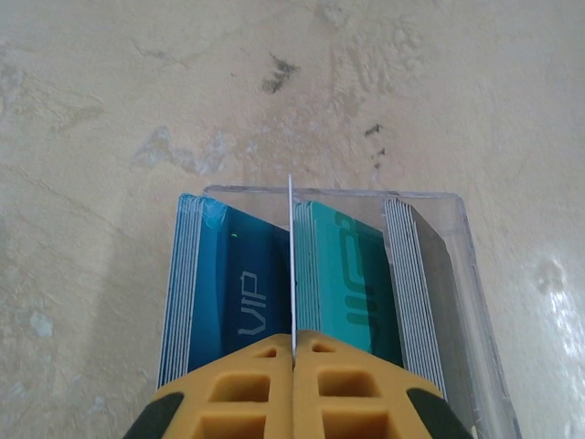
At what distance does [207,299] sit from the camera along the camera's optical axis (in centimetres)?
10.5

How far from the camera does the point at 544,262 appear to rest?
174 millimetres

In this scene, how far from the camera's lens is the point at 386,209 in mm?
133

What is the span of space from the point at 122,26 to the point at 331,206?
0.22 meters

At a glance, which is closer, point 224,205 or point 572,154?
point 224,205

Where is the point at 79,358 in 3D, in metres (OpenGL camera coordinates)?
(-0.101, -0.068, -0.171)

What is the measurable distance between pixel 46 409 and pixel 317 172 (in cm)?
17.7

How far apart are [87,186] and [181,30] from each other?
136mm

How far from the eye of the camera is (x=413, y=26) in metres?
0.25

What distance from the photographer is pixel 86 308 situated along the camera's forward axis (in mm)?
181

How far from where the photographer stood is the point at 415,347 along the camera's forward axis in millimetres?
114

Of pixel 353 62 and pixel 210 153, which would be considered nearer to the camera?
pixel 210 153

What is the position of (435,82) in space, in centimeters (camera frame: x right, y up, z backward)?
(9.3, 8.5, -22.5)

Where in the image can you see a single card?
(292,247)

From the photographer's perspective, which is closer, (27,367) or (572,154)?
(27,367)

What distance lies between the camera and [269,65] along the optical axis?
24.1 centimetres

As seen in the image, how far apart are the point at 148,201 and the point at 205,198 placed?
103 mm

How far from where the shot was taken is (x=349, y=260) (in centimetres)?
12.8
